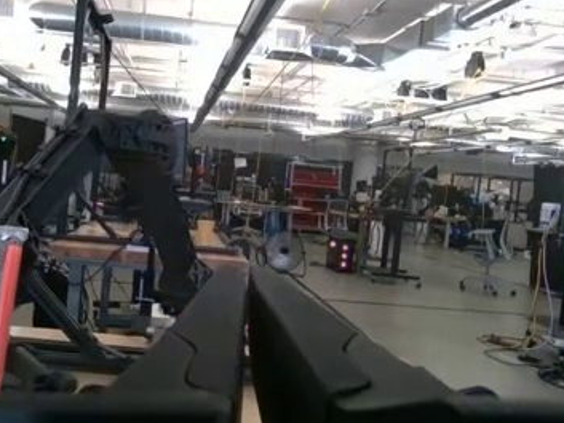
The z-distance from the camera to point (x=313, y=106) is 16.5 feet.
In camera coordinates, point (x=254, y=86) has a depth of 16.1 feet.
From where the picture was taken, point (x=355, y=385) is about 0.2 feet away.
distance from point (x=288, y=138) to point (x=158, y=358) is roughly 16.6 feet
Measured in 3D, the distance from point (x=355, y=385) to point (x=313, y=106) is 16.7 feet.
